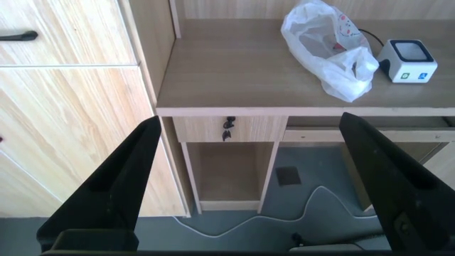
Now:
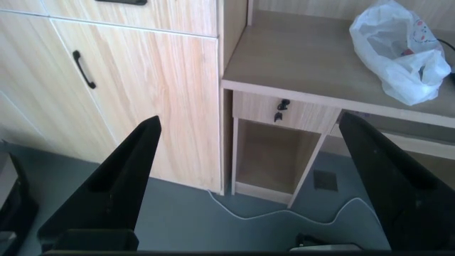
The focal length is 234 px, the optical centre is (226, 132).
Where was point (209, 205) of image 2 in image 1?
[177, 232]
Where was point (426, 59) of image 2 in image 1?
[356, 56]
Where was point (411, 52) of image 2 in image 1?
[341, 46]
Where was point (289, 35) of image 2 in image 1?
[223, 43]
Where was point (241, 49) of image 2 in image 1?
[173, 67]
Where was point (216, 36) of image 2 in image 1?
[136, 63]
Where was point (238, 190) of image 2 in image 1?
[204, 208]
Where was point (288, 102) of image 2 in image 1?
[233, 118]
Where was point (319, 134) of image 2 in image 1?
[272, 142]
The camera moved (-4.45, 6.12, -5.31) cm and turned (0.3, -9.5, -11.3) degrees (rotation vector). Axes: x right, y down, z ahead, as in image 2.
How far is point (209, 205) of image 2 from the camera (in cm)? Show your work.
Same point in image 1: (177, 232)
Lens distortion: small
With the camera's turn undone = (177, 232) rotated by (-0.3, 9.5, 11.3) degrees = (198, 223)
Disparity in y = 223 - 205 = 18 px
Pixels from centre = 223 - 132 = 91 px
Depth = (focal length × move down - pixels from centre × move ahead) / disparity = (234 × 6.12 - 91 × (-5.31)) / 18 = (1432.08 - (-483.21)) / 18 = 1915.29 / 18 = 106.4 cm
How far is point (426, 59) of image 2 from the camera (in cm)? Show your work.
Same point in image 1: (356, 56)
Lens distortion: small
With the camera's turn undone = (356, 56) rotated by (-0.3, 9.5, 11.3) degrees = (427, 82)
Disparity in y = 82 - 59 = 23 px
Pixels from centre = 82 - 132 = -50 px
Depth = (focal length × move down - pixels from centre × move ahead) / disparity = (234 × 6.12 - (-50) × (-5.31)) / 23 = (1432.08 - 265.5) / 23 = 1166.58 / 23 = 50.7 cm
